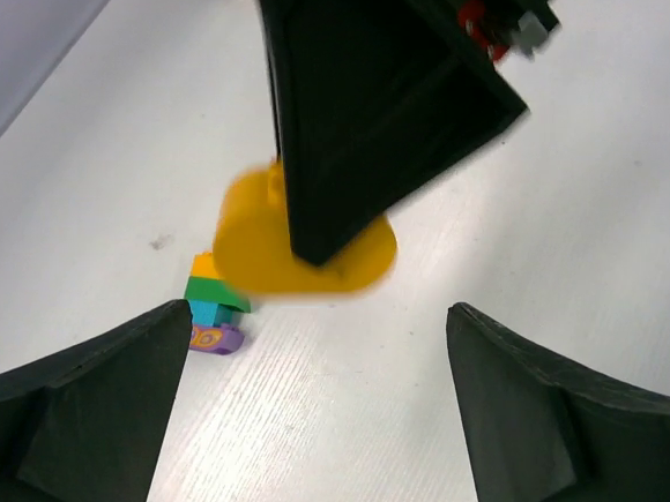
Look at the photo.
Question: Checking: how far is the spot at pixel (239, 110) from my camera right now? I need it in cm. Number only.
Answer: 45.8

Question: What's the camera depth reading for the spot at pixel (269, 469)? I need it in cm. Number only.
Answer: 33.7

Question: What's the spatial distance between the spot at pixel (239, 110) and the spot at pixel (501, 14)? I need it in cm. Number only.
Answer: 38.4

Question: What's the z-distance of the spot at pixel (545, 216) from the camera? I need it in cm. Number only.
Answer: 36.8

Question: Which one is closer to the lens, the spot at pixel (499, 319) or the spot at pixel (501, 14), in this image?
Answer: spot at pixel (501, 14)

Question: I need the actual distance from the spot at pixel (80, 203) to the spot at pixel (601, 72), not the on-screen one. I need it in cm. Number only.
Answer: 51.0

